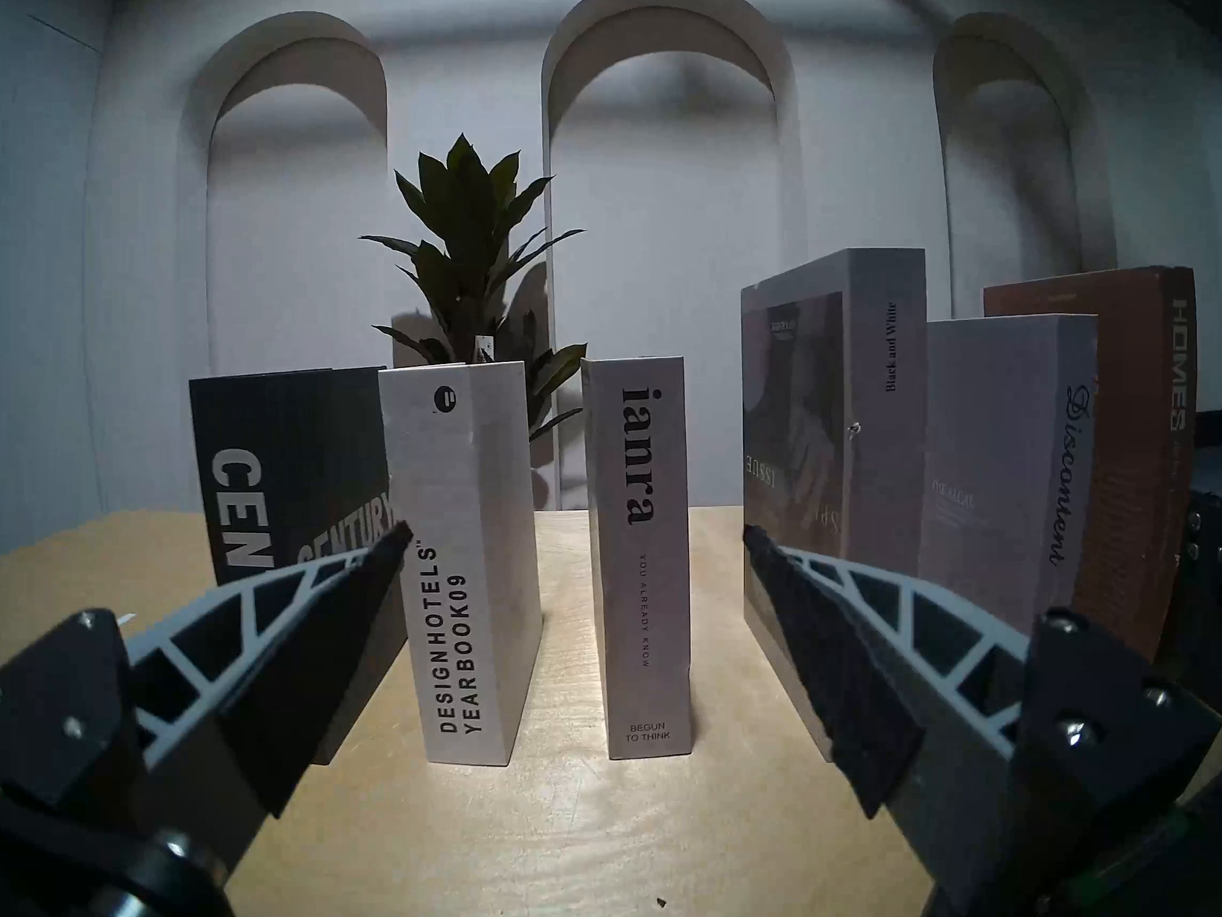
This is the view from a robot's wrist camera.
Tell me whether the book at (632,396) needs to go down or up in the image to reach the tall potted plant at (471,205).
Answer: up
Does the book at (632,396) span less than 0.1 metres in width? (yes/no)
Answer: yes
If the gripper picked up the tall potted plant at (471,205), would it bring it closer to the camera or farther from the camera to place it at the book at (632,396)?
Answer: closer
